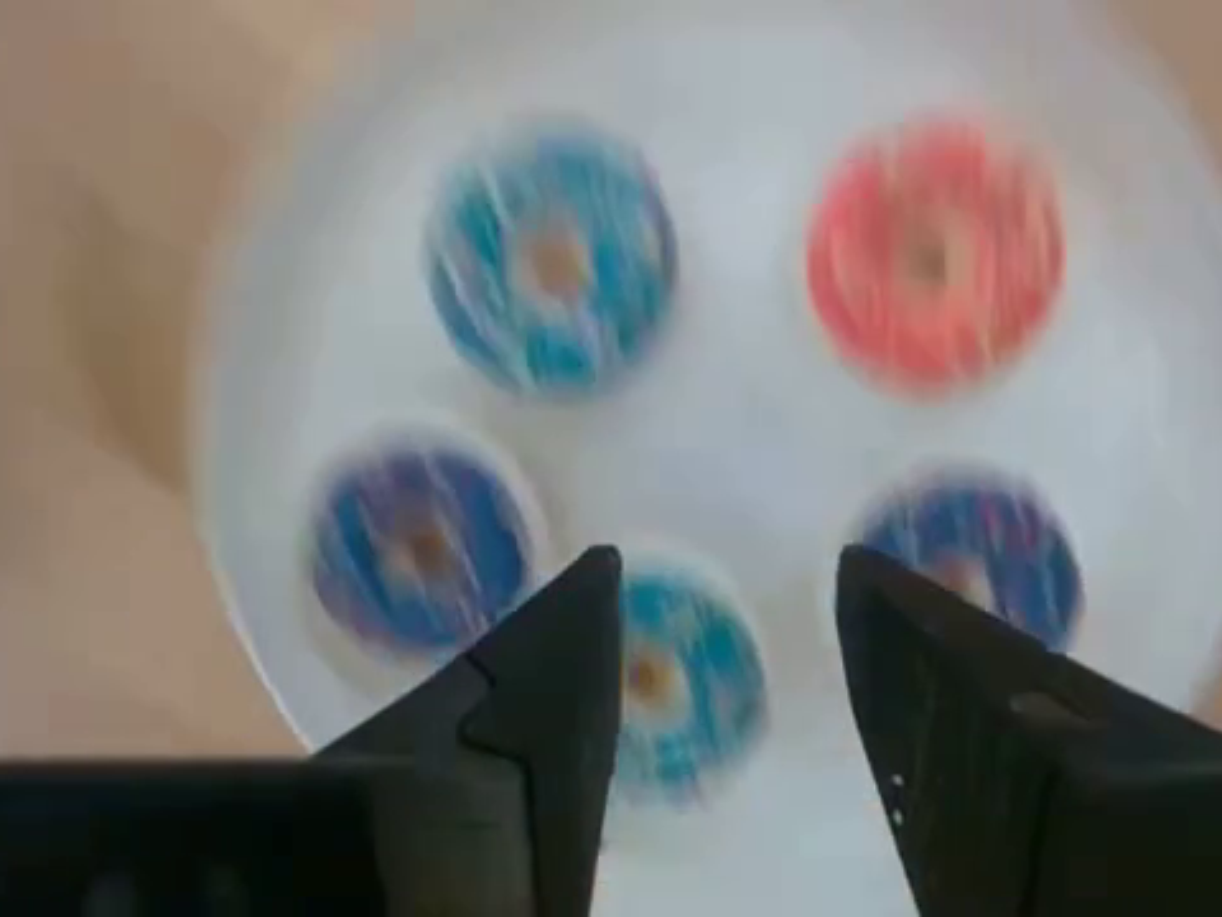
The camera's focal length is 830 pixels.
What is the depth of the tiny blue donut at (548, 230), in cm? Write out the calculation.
Actual size ≈ 4.7 cm
Edges: (504, 142), (601, 386)
Size in the image = √((601 - 504)² + (386 - 142)²) = 263 px
Depth = focal length × actual size / size in the image = 830 × 4.7 / 263 = 14.8 cm
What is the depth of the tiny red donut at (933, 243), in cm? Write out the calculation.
Actual size ≈ 4.4 cm
Edges: (865, 368), (1000, 146)
Size in the image = √((1000 - 865)² + (368 - 146)²) = 260 px
Depth = focal length × actual size / size in the image = 830 × 4.4 / 260 = 14.0 cm
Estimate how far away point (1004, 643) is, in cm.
7.6
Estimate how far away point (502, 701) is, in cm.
6.5
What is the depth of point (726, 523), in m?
0.157
